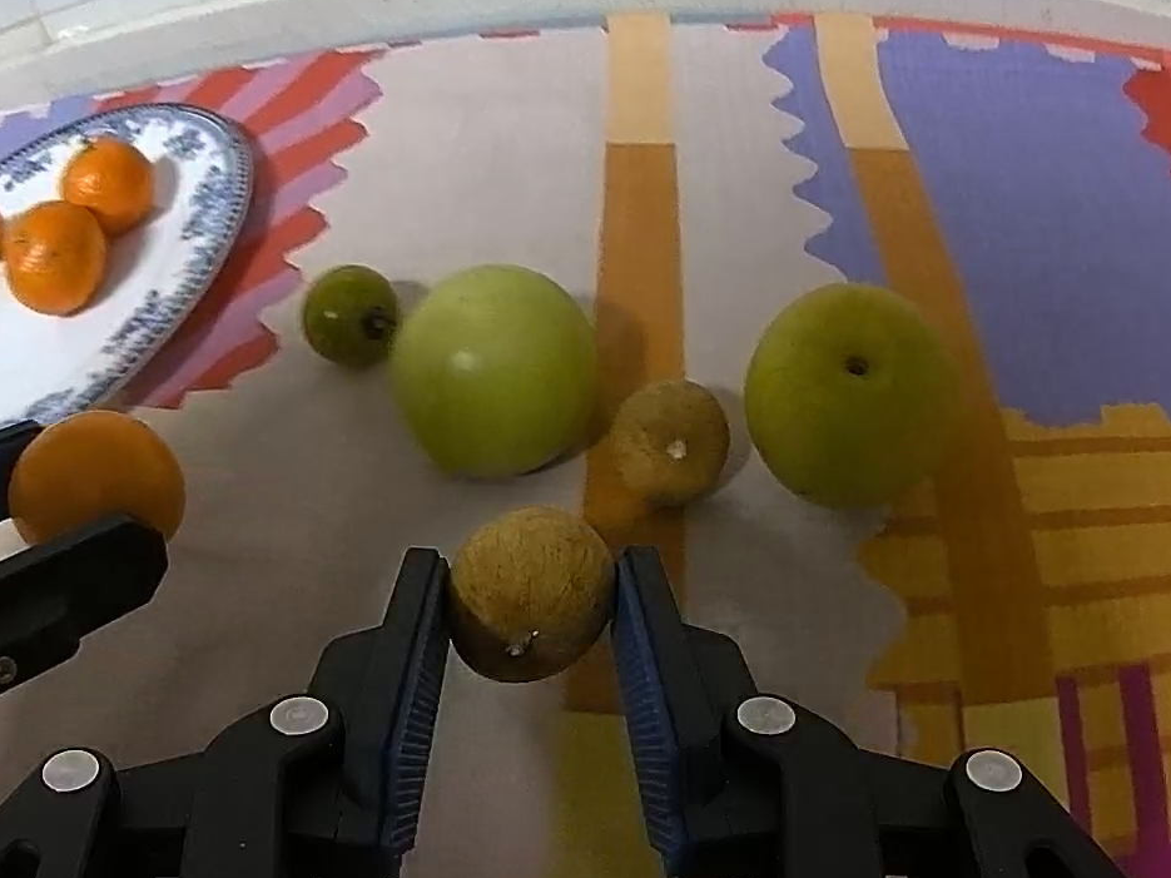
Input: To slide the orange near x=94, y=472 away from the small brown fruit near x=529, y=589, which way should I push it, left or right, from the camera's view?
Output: Left
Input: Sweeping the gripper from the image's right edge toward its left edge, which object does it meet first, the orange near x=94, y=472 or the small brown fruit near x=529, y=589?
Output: The small brown fruit
